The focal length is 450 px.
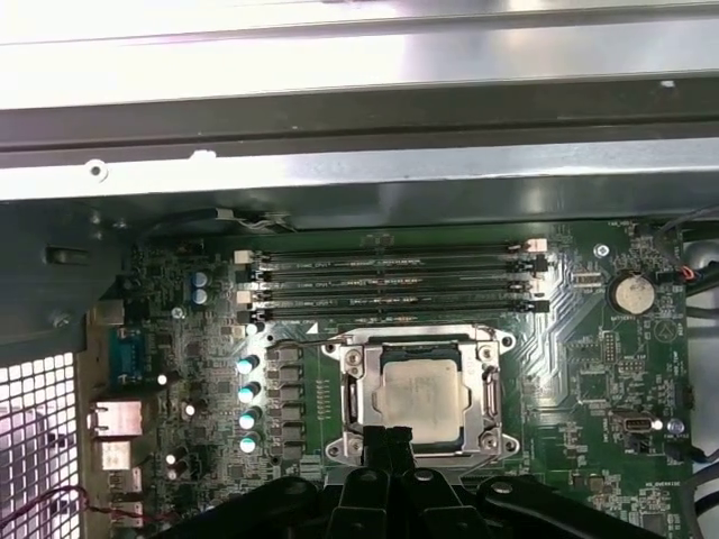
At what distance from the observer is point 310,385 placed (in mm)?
239

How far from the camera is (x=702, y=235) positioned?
0.813ft

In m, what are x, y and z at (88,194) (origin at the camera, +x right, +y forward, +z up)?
(-0.056, 0.093, 0.017)

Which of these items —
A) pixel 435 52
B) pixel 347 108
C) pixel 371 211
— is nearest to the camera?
pixel 347 108

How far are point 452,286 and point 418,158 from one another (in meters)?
0.154

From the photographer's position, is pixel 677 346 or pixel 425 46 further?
pixel 425 46

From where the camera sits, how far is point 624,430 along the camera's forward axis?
22.9 cm

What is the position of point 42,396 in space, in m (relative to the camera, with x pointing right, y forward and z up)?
(-0.132, 0.185, -0.052)

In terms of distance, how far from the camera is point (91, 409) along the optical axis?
0.213m

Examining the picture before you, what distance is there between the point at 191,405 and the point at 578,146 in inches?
8.39

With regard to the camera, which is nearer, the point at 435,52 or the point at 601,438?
the point at 601,438

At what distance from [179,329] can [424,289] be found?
0.134m

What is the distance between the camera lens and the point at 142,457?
0.225 metres

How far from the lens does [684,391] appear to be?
22.9 cm

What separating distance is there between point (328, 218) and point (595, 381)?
0.165m

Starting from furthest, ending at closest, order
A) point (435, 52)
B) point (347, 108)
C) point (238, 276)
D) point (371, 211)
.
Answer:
point (435, 52) → point (238, 276) → point (371, 211) → point (347, 108)

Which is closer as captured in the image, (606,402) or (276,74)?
(606,402)

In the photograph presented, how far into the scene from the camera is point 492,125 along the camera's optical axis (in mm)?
89

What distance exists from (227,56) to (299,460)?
0.239 metres

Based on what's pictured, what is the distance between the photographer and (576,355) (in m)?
0.236

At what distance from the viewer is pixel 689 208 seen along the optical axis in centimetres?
20.6

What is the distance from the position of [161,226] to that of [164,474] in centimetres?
13.7

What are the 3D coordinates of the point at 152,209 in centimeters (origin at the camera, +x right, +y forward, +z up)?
(-7.9, 17.2, 2.5)
